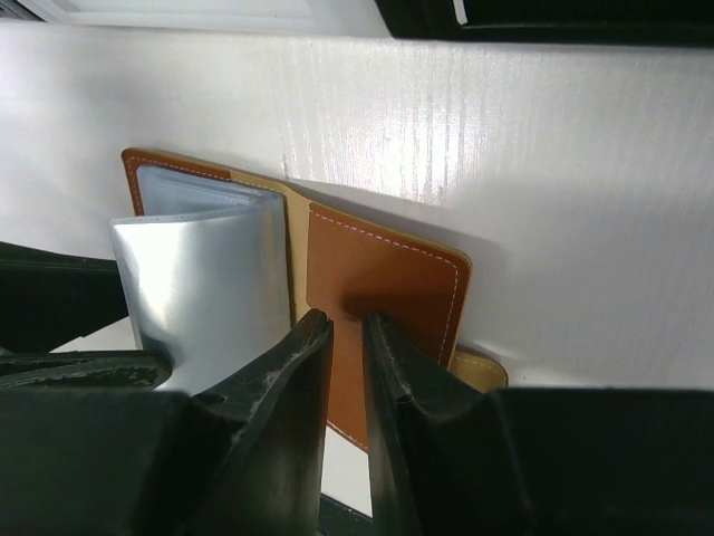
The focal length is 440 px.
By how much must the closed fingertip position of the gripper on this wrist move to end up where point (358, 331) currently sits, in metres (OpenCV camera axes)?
(0.004, 0.006, 0.013)

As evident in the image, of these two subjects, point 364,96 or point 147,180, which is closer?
point 364,96

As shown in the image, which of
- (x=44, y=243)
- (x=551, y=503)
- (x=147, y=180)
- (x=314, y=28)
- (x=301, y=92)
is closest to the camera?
(x=551, y=503)

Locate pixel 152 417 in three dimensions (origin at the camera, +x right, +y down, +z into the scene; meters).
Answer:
(-0.015, 0.011, 0.032)

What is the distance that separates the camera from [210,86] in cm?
16.1

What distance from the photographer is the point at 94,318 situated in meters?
0.198

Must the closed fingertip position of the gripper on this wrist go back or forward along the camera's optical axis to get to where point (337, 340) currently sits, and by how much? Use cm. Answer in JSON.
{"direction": "forward", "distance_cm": 2.2}

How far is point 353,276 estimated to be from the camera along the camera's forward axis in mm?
153

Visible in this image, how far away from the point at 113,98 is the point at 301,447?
7.17 inches

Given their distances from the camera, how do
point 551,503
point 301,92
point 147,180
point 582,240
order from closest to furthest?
1. point 551,503
2. point 582,240
3. point 301,92
4. point 147,180

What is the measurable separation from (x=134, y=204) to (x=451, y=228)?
0.511 feet

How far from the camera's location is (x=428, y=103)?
125 millimetres

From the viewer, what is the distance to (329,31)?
0.098m

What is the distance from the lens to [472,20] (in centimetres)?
7.9

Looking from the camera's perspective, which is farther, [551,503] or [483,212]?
[483,212]

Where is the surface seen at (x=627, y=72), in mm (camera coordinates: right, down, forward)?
(63, -44, 99)

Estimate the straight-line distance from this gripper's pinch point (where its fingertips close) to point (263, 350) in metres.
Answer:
0.040

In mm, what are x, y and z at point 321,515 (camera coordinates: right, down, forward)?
(-20, 153, 265)

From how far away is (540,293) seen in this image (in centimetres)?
13.3

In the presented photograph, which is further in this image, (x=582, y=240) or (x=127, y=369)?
(x=127, y=369)

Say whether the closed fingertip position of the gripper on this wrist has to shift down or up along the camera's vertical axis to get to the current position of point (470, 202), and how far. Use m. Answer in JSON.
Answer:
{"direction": "up", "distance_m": 0.037}

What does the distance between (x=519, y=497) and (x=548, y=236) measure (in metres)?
0.108

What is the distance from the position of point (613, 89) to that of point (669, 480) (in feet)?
0.328

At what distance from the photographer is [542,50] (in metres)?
0.106

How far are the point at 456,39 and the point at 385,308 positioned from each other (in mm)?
89

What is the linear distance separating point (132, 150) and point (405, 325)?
0.143 m

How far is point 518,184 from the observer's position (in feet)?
0.402
